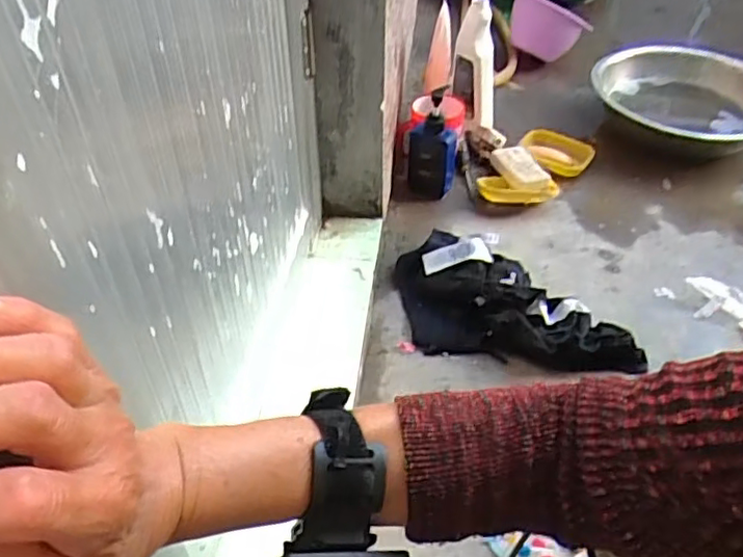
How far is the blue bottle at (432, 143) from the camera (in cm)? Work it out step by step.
Edge pixels: (433, 91), (433, 201)
Real size ≈ 16.9 cm
Apparent size = 201 - 91 = 110 px
Focal length ≈ 650 px
Depth = focal length · real size / apparent size = 650 · 16.9 / 110 = 99.9 cm
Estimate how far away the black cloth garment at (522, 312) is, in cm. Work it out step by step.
Edge pixels: (402, 305), (632, 334)
Real size ≈ 30.5 cm
Apparent size = √((632 - 402)² + (334 - 305)²) = 232 px
Depth = focal length · real size / apparent size = 650 · 30.5 / 232 = 85.5 cm
